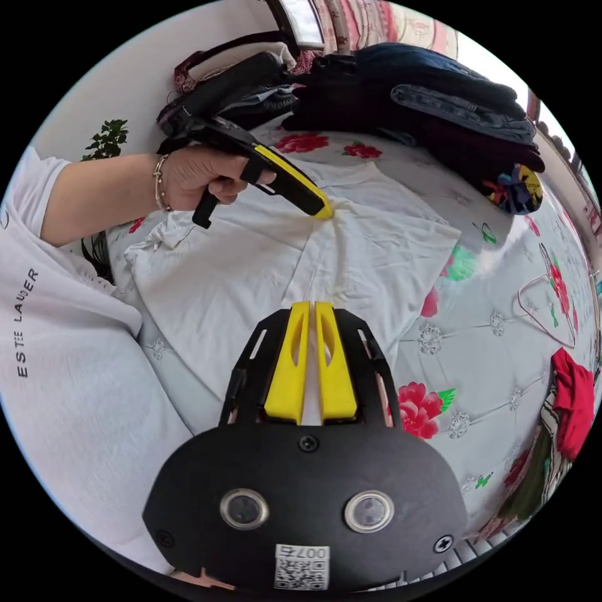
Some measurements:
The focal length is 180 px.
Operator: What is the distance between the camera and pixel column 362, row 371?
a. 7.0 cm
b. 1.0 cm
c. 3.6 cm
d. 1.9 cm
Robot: a
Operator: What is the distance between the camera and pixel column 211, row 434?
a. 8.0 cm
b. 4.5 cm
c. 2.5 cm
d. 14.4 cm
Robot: b
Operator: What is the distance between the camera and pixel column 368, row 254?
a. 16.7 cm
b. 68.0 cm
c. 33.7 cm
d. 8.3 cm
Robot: a
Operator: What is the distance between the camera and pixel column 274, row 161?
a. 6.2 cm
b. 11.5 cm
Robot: b
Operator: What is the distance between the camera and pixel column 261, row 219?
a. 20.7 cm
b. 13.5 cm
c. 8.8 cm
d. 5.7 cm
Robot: a
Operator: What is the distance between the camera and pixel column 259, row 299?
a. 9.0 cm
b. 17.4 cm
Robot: b
